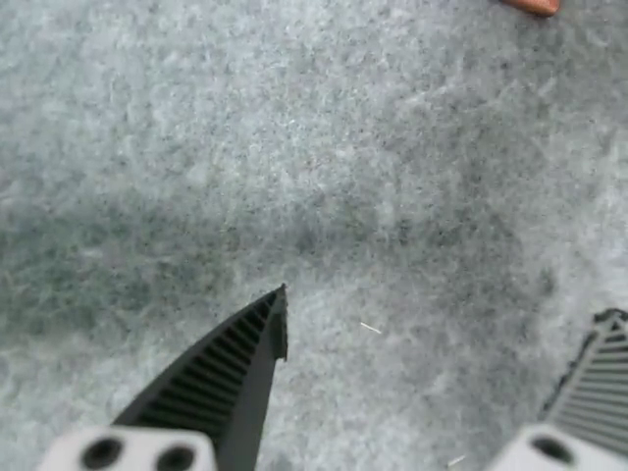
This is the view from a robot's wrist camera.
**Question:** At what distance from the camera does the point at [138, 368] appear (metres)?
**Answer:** 0.14 m.

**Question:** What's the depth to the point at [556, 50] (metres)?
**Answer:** 0.18 m.

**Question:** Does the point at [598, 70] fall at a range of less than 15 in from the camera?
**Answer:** Yes.

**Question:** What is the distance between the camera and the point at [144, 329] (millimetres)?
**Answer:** 142 mm.

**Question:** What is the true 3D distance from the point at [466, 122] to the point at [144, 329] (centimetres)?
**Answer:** 14 cm.

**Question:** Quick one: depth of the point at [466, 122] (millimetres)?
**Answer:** 172 mm.

